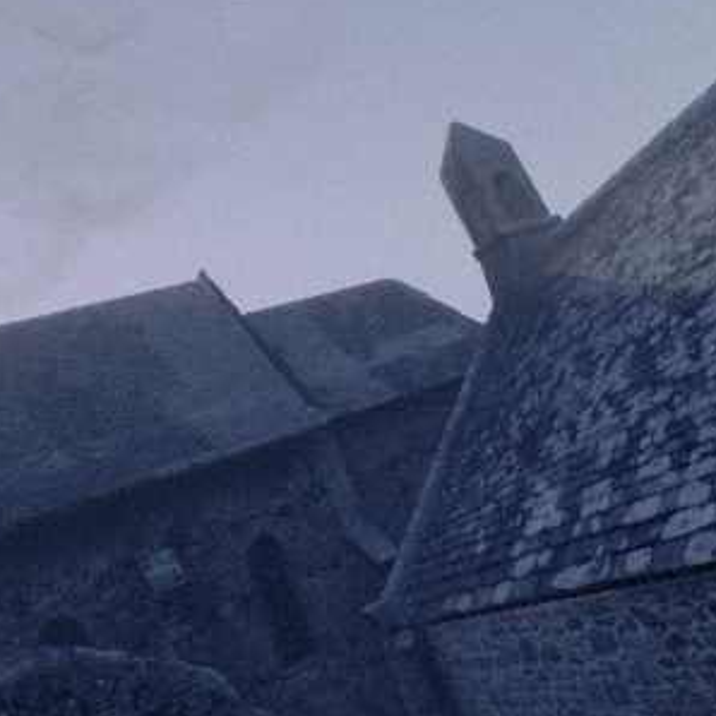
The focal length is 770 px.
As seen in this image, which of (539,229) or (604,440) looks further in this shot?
(539,229)

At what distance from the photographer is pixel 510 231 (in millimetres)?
18391

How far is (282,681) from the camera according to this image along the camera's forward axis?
15911 millimetres

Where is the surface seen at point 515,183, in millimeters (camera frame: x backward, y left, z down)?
(-19223, -3878, -4443)

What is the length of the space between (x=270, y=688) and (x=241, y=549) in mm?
2668

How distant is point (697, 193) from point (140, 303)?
15.2 m

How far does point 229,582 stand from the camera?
16.2m

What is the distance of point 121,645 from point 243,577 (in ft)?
8.77

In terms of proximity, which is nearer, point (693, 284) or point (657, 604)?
point (657, 604)

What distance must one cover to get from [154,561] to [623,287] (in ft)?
33.3

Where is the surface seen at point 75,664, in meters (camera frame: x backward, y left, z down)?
(-10.65, 3.86, 4.08)

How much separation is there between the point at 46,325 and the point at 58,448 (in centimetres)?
528

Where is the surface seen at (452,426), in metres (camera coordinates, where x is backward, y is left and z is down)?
(-17.19, -1.99, 1.40)

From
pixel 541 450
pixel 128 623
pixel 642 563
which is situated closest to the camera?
pixel 642 563

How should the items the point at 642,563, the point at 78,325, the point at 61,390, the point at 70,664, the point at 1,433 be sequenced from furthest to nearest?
the point at 78,325, the point at 61,390, the point at 1,433, the point at 70,664, the point at 642,563

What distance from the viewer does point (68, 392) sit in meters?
18.4

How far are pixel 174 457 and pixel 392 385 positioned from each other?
592 cm

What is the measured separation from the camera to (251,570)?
1681 centimetres

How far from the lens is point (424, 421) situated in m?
19.7

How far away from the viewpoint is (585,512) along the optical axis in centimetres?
1077

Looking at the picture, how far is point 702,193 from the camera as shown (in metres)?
12.0

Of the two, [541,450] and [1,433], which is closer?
[541,450]

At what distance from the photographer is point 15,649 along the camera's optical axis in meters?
14.4
